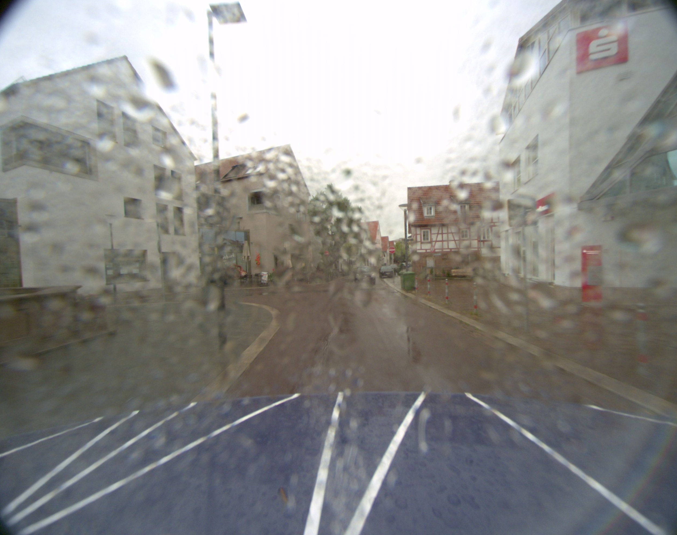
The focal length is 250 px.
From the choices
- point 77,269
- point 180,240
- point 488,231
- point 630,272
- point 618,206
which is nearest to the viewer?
point 618,206

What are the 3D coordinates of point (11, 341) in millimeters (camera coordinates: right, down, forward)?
(-6017, 1358, 4620)

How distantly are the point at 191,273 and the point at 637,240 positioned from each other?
26.0 m

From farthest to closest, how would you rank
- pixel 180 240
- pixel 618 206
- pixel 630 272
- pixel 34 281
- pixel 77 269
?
pixel 180 240 → pixel 77 269 → pixel 34 281 → pixel 630 272 → pixel 618 206

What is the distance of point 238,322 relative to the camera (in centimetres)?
725

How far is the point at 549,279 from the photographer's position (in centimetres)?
949

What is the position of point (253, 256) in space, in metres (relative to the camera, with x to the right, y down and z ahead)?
(-9.01, -1.16, 26.40)

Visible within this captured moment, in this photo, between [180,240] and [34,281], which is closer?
[34,281]

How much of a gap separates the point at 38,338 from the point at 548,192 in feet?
50.0

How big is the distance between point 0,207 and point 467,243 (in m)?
33.4

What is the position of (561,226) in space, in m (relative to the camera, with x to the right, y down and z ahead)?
(7.72, -1.43, 8.40)

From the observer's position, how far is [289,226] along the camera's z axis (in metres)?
29.6

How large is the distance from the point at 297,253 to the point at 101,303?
76.6ft

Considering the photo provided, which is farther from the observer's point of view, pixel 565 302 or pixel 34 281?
pixel 34 281

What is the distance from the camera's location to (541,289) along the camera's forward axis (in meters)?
10.0

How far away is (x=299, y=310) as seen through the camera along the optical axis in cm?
928

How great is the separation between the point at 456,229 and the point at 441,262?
375cm

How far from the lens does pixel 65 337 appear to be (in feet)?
18.6

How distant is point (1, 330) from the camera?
4.50 meters

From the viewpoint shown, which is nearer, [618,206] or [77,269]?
[618,206]

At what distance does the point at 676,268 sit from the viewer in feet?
23.0

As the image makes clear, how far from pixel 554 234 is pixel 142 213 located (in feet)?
79.7

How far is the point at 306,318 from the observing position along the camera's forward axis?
25.6 ft
